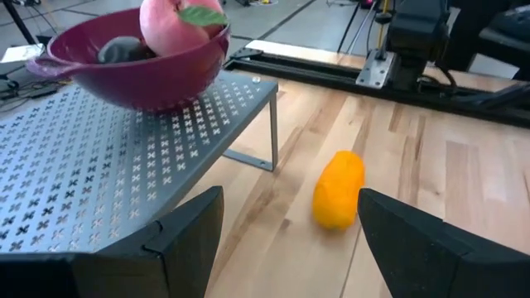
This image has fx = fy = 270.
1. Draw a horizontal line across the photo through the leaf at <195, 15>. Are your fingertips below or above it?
In the photo, the fingertips are below the leaf at <195, 15>.
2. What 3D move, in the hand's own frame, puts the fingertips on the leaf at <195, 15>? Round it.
Go 3 in to the left, 3 in up and 6 in forward.
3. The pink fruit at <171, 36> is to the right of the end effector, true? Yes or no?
No.
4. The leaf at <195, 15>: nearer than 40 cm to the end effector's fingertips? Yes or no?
Yes.
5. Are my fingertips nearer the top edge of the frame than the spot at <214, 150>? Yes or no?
No.
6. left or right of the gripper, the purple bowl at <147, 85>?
Left, no doubt.
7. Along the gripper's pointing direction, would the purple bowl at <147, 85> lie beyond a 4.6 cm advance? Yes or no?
Yes.
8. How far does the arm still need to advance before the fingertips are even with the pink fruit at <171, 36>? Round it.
6 in along the approach axis.
